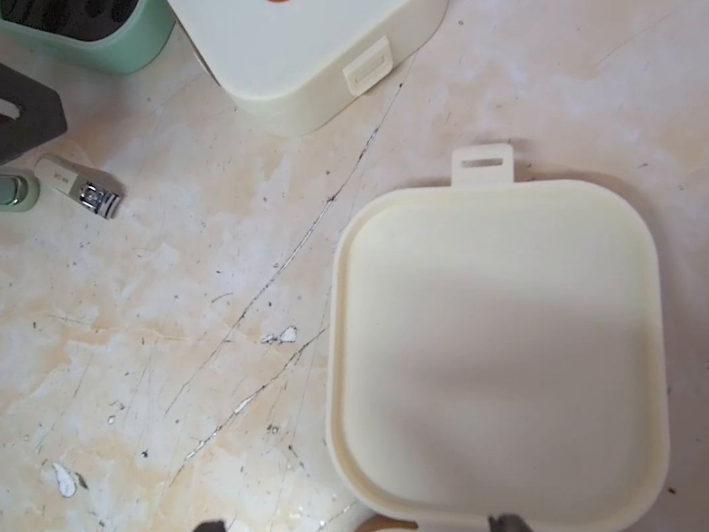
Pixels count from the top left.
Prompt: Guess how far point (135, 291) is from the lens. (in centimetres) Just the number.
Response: 20.5

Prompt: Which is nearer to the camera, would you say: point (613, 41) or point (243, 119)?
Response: point (613, 41)

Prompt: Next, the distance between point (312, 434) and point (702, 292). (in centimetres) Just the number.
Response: 14.9

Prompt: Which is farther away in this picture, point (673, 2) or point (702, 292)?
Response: point (673, 2)

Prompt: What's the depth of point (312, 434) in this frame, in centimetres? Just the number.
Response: 17.1

